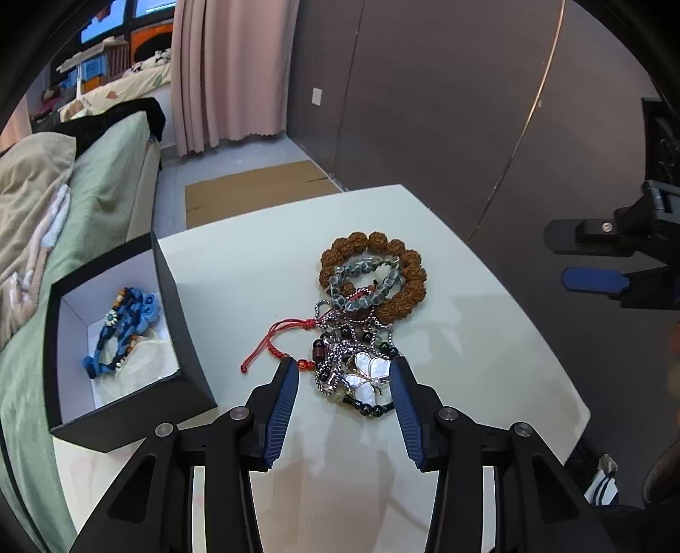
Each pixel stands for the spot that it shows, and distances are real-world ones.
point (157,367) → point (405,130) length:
83.5 cm.
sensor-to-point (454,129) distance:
52.5 cm.
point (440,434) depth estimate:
6.8 cm.
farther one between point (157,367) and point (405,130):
Point (405,130).
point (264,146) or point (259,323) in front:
Point (259,323).
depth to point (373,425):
14.9 cm.
